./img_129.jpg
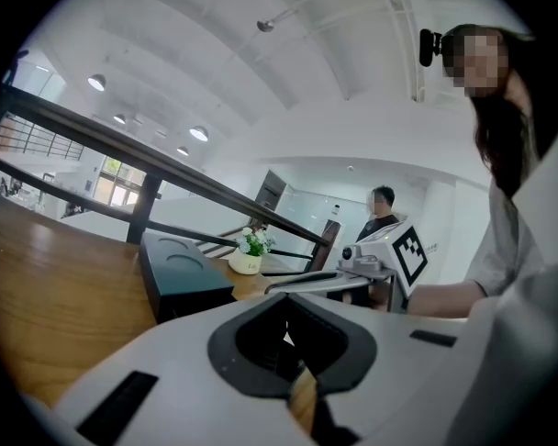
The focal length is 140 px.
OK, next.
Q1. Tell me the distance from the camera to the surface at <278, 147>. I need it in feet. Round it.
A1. Roughly 9 feet

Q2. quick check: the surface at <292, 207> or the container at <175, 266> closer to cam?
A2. The container at <175, 266>

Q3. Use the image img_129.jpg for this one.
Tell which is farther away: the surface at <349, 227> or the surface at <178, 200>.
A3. The surface at <349, 227>

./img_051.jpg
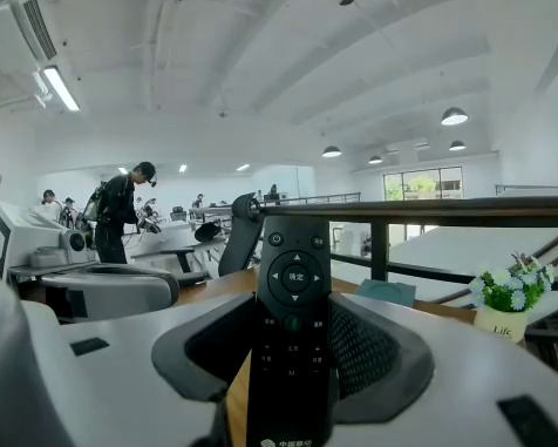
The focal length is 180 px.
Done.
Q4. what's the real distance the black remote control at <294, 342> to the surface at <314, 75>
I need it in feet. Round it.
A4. Roughly 14 feet

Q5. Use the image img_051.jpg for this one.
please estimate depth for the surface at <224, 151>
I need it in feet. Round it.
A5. Roughly 14 feet

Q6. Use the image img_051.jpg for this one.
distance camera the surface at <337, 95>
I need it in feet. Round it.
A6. Roughly 11 feet

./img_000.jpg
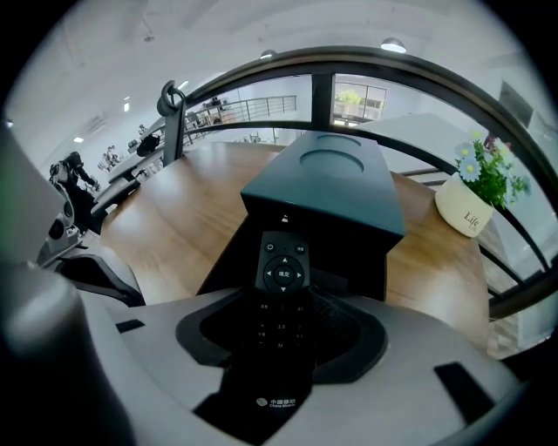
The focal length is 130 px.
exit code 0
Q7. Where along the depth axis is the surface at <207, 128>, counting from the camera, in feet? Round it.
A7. Roughly 2 feet

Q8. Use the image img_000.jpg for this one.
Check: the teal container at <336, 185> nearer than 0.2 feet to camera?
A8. No

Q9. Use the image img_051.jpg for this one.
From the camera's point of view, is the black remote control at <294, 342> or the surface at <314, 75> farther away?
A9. The surface at <314, 75>

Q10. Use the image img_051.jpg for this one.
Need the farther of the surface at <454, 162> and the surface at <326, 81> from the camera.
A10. The surface at <454, 162>

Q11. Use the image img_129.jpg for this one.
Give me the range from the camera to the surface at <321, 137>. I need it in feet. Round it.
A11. Roughly 7 feet

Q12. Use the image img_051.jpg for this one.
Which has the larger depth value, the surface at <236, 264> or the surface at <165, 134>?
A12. The surface at <165, 134>

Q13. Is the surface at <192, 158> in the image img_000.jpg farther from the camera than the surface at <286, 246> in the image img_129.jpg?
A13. No

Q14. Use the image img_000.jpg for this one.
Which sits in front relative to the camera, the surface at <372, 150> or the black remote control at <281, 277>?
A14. The black remote control at <281, 277>

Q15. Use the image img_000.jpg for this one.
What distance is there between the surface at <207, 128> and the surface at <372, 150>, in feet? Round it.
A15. Roughly 3 feet

